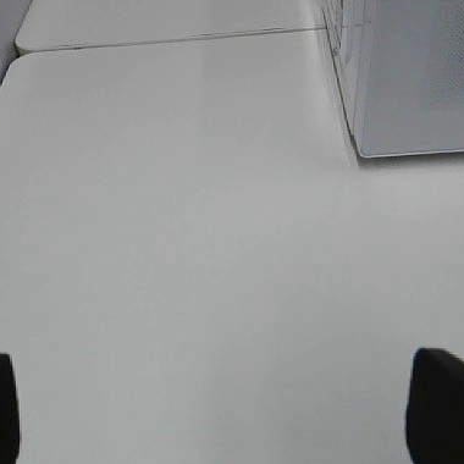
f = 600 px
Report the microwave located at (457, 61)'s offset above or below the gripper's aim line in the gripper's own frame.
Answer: I'd say 36mm up.
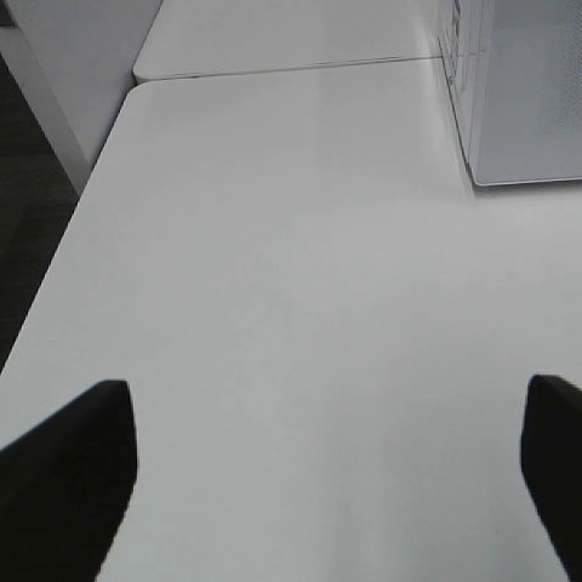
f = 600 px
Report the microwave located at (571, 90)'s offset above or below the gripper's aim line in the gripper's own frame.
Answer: I'd say 36mm up.
